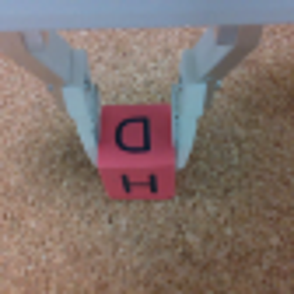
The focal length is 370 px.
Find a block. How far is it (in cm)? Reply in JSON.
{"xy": [138, 155], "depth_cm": 16.3}
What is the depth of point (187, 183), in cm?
19.4
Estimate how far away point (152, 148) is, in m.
0.164
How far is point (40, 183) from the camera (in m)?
0.201
